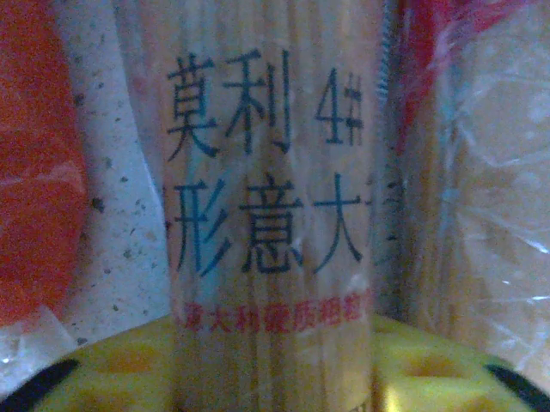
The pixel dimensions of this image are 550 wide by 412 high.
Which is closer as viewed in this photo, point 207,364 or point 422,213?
point 207,364

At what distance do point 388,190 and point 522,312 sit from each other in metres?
0.043

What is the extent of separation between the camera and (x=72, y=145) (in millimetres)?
81

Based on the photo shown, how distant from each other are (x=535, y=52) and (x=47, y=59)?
0.347 ft

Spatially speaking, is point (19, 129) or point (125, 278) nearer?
point (19, 129)

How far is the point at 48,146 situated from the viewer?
0.076 meters

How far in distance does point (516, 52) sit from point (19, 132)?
10.8 centimetres

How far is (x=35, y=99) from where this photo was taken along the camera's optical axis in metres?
0.072

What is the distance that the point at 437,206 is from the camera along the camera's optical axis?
0.080m

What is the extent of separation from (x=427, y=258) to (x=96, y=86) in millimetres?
97

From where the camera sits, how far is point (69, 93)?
0.080 metres

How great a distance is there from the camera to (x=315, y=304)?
0.183 ft

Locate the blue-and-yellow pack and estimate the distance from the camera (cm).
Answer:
(265, 215), 5.4 cm

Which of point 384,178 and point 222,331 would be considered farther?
point 384,178

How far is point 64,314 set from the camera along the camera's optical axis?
9.4 cm

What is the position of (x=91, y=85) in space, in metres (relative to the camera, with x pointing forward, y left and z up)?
(0.089, 0.049, 0.032)

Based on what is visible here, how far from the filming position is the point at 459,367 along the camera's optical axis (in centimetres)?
6.1

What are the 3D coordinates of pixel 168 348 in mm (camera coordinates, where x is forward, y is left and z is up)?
(69, 22, -30)
